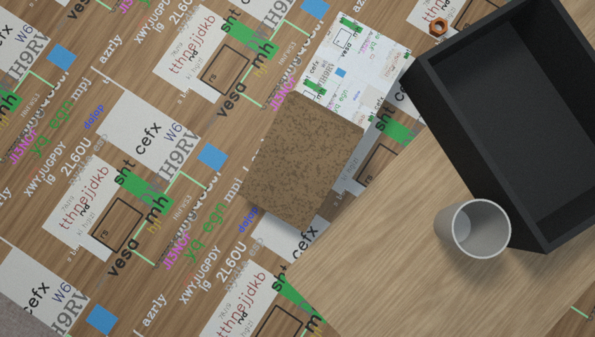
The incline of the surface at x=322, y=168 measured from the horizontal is 24°.
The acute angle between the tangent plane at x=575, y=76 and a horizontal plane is 90°.
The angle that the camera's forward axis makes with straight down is 6°.
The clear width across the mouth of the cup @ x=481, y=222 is 5.4 cm.
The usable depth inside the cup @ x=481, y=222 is 7.2 cm.
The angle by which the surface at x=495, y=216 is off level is 87°.
